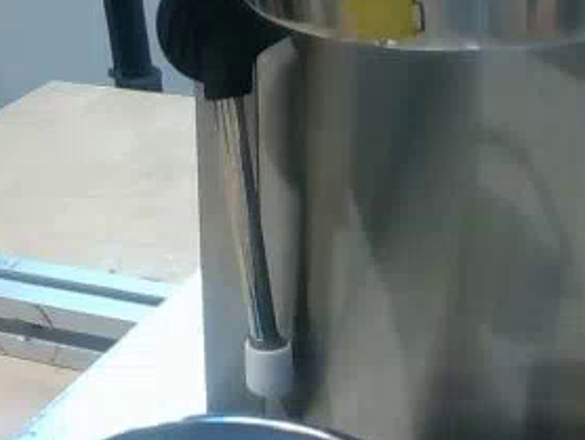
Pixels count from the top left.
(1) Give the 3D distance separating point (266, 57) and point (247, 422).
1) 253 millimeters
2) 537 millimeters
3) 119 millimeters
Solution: 3) 119 millimeters
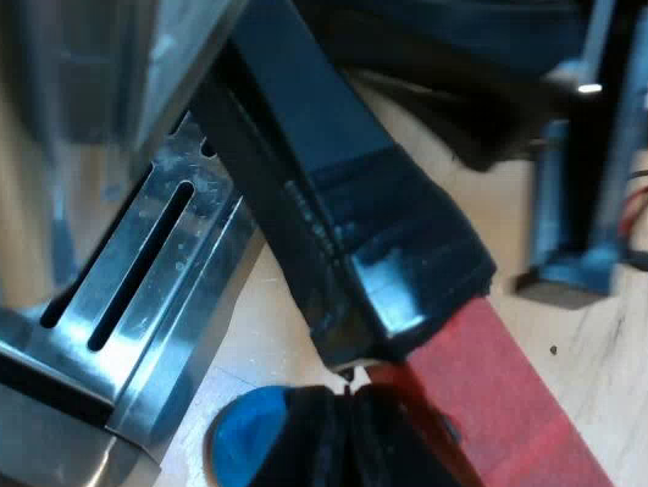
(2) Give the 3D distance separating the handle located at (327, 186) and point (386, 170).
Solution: 10 millimeters
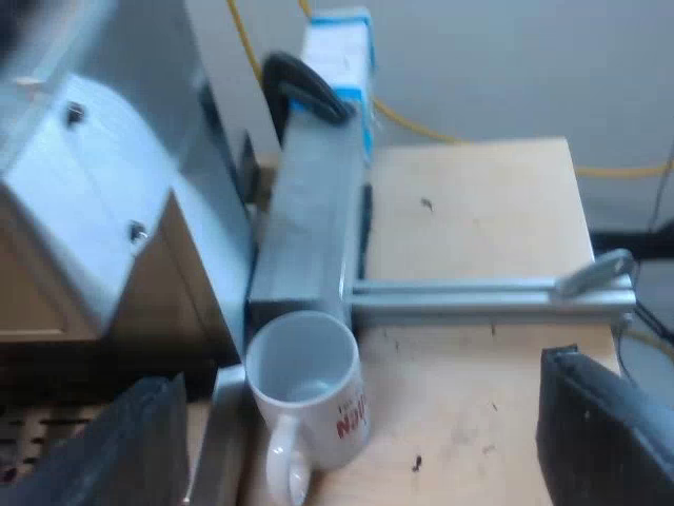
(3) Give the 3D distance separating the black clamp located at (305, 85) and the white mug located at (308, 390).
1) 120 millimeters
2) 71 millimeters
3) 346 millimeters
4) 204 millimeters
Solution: 3) 346 millimeters
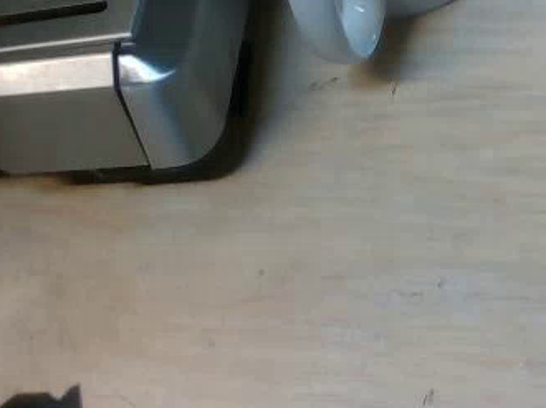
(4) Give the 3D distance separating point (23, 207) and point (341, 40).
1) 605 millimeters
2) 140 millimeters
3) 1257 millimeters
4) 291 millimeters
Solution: 2) 140 millimeters
